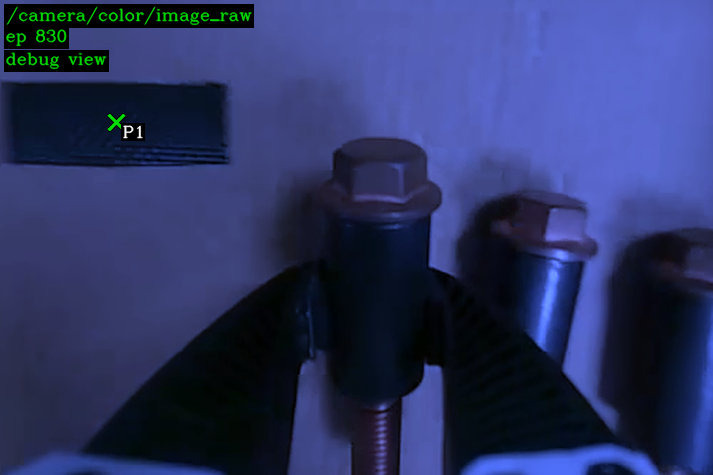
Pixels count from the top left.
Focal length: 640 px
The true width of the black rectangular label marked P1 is 0.7 inches.
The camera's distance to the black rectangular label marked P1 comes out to 5.4 inches.
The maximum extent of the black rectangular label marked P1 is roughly 1.9 inches.
